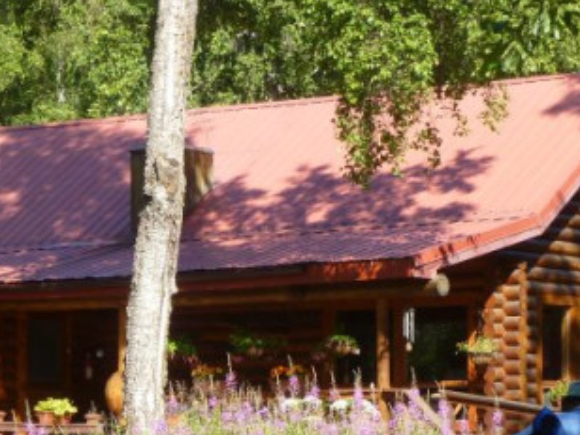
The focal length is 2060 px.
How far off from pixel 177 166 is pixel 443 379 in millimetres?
6083

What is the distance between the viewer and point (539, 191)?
2715cm

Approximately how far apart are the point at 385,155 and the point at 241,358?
3485mm

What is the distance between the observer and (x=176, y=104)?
24.1 m

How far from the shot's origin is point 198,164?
31.2 metres

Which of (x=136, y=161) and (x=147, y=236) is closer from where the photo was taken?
(x=147, y=236)

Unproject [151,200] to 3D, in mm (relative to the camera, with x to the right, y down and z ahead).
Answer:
(-1579, -192, 23695)

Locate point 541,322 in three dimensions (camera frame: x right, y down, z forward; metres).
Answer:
(3.42, 1.43, 27.97)

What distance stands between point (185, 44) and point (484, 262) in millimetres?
5214

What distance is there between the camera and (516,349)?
26.9 m

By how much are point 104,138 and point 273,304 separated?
791 centimetres

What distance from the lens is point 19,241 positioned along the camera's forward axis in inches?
1249

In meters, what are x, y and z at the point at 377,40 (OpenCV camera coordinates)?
(1.11, -2.23, 26.10)

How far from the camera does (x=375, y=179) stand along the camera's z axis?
98.2ft

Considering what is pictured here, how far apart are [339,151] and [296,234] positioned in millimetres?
3079

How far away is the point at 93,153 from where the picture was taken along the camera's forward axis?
3452 cm

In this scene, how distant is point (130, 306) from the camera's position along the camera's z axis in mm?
23753

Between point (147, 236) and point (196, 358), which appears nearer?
point (147, 236)

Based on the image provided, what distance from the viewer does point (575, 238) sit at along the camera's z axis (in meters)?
28.5

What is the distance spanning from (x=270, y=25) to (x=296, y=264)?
5.06 meters

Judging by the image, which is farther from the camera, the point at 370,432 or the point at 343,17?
the point at 343,17
